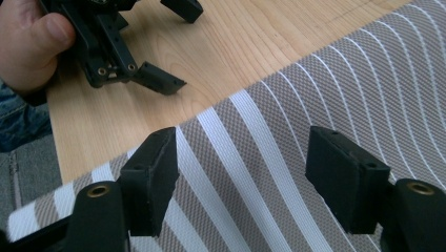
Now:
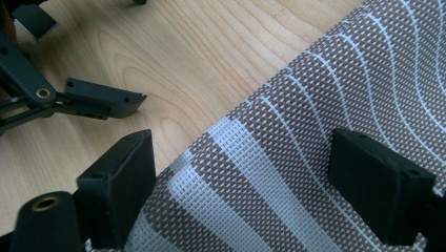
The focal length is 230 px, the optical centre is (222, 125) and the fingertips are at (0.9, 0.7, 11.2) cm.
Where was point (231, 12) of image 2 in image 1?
[252, 40]
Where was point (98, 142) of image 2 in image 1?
[146, 108]
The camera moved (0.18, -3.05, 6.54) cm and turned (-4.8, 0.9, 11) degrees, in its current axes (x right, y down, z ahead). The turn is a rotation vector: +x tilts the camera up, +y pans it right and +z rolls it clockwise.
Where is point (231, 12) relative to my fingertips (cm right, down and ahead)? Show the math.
Same point in image 1: (252, 40)
Lens distortion: small
Without the rotation = (252, 40) rotated by (4.8, -0.9, -11) degrees = (230, 14)
Disparity in y = 14 − 12 = 2 px, too small to triangulate
Estimated depth ≈ 16.8 cm
Right of the camera ≈ 0.7 cm
Down from the camera ≈ -8.4 cm
From the fingertips = (right, down, depth) − fingertips = (0.7, -8.4, 16.8) − (0.9, 0.7, 11.2) = (-0.2, -9.1, 5.6) cm
Between the fingers? no
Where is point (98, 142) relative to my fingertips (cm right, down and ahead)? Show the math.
Same point in image 1: (146, 108)
Lens distortion: small
Without the rotation = (146, 108) rotated by (4.8, -0.9, -11) degrees = (138, 104)
Disparity in x = 138 − 98 = 40 px
Pixels from centre = 138 − 222 = -84 px
Depth = (focal length × move right − pixels from centre × move ahead) / disparity = (230 × 0.18 − (-84) × 6.54) / 40 = (41.4 − (-549.36)) / 40 = 590.76 / 40 = 14.8 cm
Right of the camera = (x − centre x) × depth / focal length = (98 − 222) × 14.8 / 230 = -8.0 cm
Down from the camera = (y − centre y) × depth / focal length = (142 − 125) × 14.8 / 230 = 1.1 cm
From the fingertips = (right, down, depth) − fingertips = (-8.0, 1.1, 14.8) − (0.9, 0.7, 11.2) = (-8.9, 0.4, 3.6) cm
Between the fingers? no
